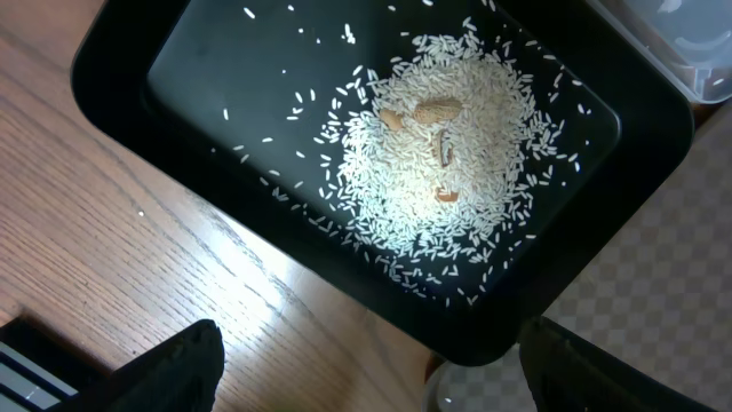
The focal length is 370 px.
**Question:** In order to align with the black tray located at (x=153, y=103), should the arm translate left or right?
**Answer:** Left

**Question:** The black tray — how far ahead of the fingertips along the approach axis?
**Answer:** Around 5.8 in

**Question:** Which way in the onboard image, up or down, gets the tool pointing at the black tray?
**Answer:** Up

